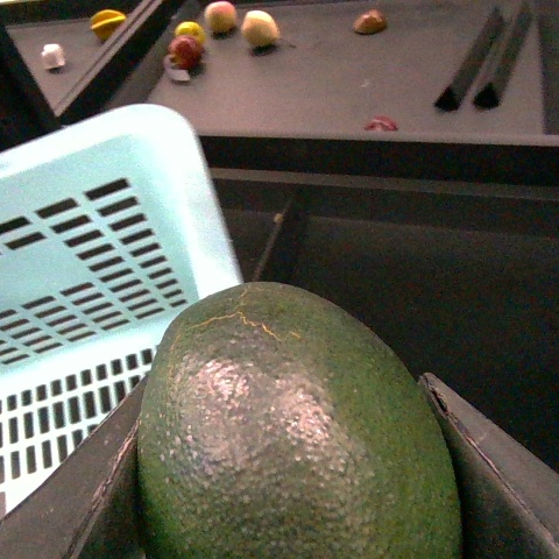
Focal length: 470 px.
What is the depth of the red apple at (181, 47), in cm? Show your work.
Physical size ≈ 7.7 cm
Opposite edges: (173, 39), (197, 63)
Apparent size = √((197 − 173)² + (63 − 39)²) = 34 px
Distance from the camera = focal length × physical size ÷ apparent size = 470 × 7.7 ÷ 34 = 106.4 cm
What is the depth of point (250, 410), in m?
0.068
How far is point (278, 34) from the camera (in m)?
1.120
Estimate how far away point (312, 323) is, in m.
0.077
